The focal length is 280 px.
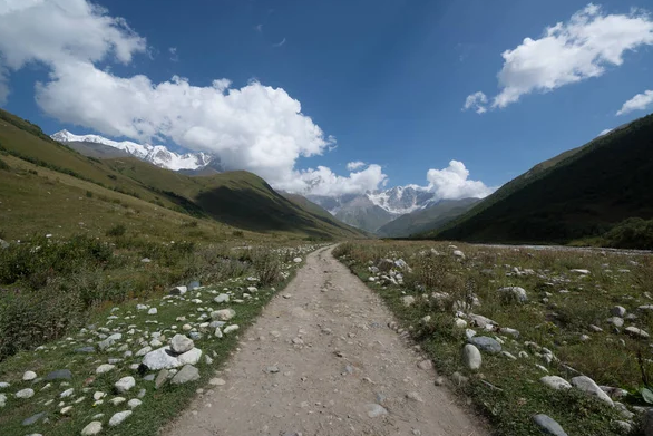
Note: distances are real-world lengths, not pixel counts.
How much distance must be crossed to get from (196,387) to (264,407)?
54.8 inches

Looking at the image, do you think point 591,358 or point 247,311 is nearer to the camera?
point 591,358

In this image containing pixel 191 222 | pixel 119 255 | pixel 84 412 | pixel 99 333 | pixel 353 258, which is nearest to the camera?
pixel 84 412

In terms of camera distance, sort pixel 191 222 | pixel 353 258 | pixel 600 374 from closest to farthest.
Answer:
pixel 600 374 → pixel 353 258 → pixel 191 222

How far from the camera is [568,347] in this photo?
23.1ft

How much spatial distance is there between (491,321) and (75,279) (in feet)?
48.2

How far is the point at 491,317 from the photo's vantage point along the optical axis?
9.02 metres

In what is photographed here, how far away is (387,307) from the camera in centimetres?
1071

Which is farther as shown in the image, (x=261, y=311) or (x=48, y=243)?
(x=48, y=243)

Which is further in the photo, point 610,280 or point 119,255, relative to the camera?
point 119,255

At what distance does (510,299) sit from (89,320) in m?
14.1

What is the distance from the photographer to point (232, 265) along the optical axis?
54.1 ft

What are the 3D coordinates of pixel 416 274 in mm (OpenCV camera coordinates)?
(4424, 2828, 13763)

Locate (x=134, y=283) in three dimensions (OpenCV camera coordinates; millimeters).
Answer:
(-8404, 2901, 12272)

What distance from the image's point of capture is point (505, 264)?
55.5 ft

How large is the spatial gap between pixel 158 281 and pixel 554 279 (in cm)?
1860

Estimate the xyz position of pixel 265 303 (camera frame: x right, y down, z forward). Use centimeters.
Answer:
(-224, 320, 1036)

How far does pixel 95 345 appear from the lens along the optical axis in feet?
21.5

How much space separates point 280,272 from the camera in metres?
14.7

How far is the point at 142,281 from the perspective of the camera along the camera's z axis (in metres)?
12.8

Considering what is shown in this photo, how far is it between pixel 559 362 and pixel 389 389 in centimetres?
405

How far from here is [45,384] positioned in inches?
199

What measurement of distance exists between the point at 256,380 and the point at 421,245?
88.1 feet
